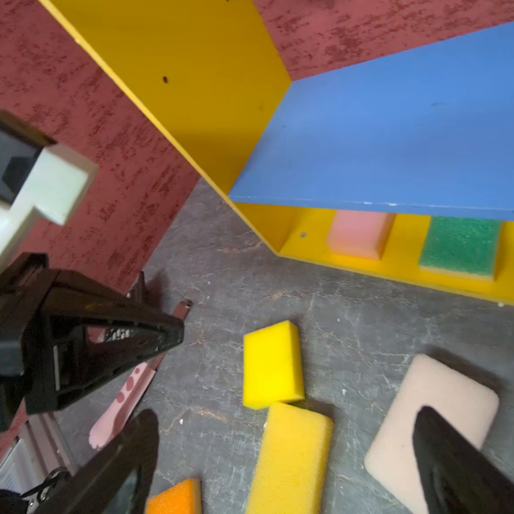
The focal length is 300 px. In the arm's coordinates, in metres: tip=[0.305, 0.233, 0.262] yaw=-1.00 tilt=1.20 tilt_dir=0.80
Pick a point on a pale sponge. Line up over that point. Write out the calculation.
Pale sponge: at (434, 386)
Spot straight below the gripper: (419, 478)
Error right in the picture ≈ 0.036 m
Error up in the picture ≈ 0.061 m
Picture right, in the arm's axes = (cos(yaw), sin(yaw)) = (cos(-1.00), sin(-1.00)) = (0.540, -0.841)
Picture up, in the arm's axes = (-sin(yaw), cos(yaw)) = (0.841, 0.540)
Move = error right × picture right + error up × picture up = 0.036 × (0.540, -0.841) + 0.061 × (0.841, 0.540) = (0.071, 0.003) m
Target = tip + move = (0.305, 0.233) + (0.071, 0.003) = (0.376, 0.236) m
Distance to move = √(0.071² + 0.003²) = 0.071 m
Lined up already (within 0.02 m)? 0.071 ≥ 0.02, so no
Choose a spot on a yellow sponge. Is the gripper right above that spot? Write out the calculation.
Yellow sponge: at (284, 498)
Spot straight below the gripper: (419, 478)
Error right in the picture ≈ -0.123 m
Error up in the picture ≈ -0.012 m
Picture right, in the arm's axes = (cos(yaw), sin(yaw)) = (cos(-1.00), sin(-1.00)) = (0.540, -0.841)
Picture up, in the arm's axes = (-sin(yaw), cos(yaw)) = (0.841, 0.540)
Move = error right × picture right + error up × picture up = -0.123 × (0.540, -0.841) + (-0.012) × (0.841, 0.540) = (-0.077, 0.097) m
Target = tip + move = (0.305, 0.233) + (-0.077, 0.097) = (0.228, 0.330) m
Distance to move = √((-0.077)² + 0.097²) = 0.124 m
Lined up (within 0.02 m)? 0.124 ≥ 0.02, so no
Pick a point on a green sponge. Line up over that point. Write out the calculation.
Green sponge: at (461, 245)
Spot straight below the gripper: (419, 478)
Error right in the picture ≈ 0.101 m
Error up in the picture ≈ 0.183 m
Picture right, in the arm's axes = (cos(yaw), sin(yaw)) = (cos(-1.00), sin(-1.00)) = (0.540, -0.841)
Picture up, in the arm's axes = (-sin(yaw), cos(yaw)) = (0.841, 0.540)
Move = error right × picture right + error up × picture up = 0.101 × (0.540, -0.841) + 0.183 × (0.841, 0.540) = (0.208, 0.014) m
Target = tip + move = (0.305, 0.233) + (0.208, 0.014) = (0.513, 0.247) m
Distance to move = √(0.208² + 0.014²) = 0.208 m
Lined up already (within 0.02 m)? 0.208 ≥ 0.02, so no
